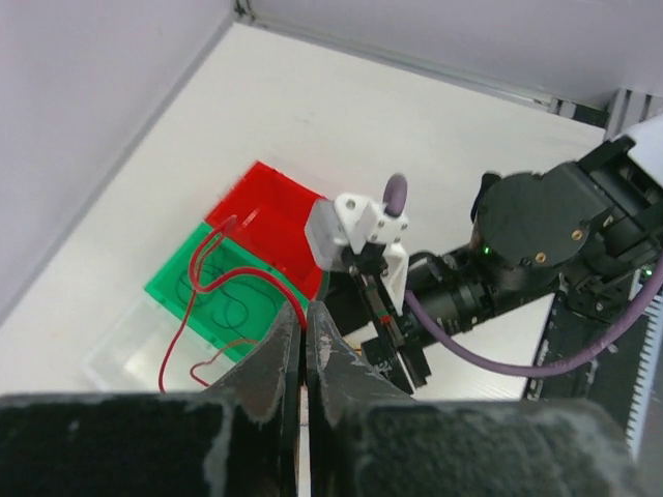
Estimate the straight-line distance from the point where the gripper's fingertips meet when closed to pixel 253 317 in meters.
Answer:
0.493

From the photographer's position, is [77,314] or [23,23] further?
[77,314]

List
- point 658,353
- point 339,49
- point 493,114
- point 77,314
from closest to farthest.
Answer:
point 658,353 → point 77,314 → point 493,114 → point 339,49

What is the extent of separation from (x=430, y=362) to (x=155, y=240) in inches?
17.64

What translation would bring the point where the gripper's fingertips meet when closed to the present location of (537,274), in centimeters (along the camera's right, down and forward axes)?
(12.5, -0.4, 10.9)

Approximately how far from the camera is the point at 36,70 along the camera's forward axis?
1.896ft

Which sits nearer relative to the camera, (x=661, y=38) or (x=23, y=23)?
(x=23, y=23)

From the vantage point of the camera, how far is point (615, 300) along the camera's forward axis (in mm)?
600

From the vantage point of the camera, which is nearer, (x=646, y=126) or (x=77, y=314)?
(x=646, y=126)

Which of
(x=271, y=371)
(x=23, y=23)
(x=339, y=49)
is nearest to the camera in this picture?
(x=271, y=371)

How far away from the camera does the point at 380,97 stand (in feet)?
2.571

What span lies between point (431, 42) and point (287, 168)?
0.369 metres

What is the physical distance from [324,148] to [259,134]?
11.9cm

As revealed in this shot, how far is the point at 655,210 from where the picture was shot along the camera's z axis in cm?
28.5

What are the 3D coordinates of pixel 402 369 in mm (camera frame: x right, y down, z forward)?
(43, 74, 275)

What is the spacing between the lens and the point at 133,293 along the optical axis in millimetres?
655

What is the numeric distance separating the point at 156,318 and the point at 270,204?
0.239 m

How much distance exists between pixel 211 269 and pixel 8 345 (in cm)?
32.2

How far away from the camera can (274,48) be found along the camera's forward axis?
85.1cm

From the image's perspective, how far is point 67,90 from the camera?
0.631 meters

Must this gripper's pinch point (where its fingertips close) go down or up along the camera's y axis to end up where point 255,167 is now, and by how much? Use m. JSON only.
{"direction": "up", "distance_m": 0.136}

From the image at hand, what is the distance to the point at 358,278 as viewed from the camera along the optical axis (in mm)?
281

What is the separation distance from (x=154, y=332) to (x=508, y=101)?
673 millimetres

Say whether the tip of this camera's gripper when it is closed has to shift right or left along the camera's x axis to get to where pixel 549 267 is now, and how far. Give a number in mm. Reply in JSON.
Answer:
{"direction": "right", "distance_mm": 127}

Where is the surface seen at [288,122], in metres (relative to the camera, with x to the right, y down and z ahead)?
(-0.075, -0.218, 0.772)

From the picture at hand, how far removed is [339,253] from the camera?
0.260 metres

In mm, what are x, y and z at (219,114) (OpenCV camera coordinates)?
(-202, -240, 790)
